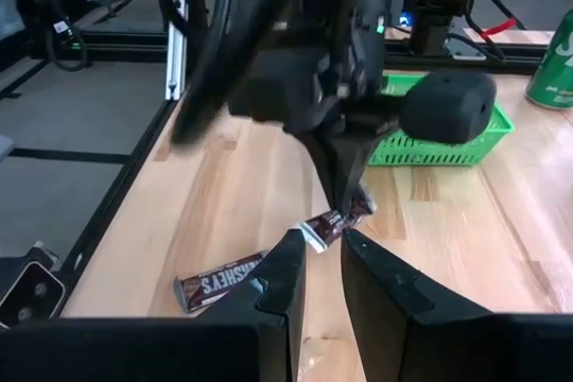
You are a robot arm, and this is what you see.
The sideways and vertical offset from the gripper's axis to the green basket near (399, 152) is 96 millimetres right and 36 millimetres down.
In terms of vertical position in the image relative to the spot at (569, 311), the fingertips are further up.
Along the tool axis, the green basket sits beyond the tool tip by 254 millimetres.
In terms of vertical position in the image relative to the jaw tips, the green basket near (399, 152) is further up.
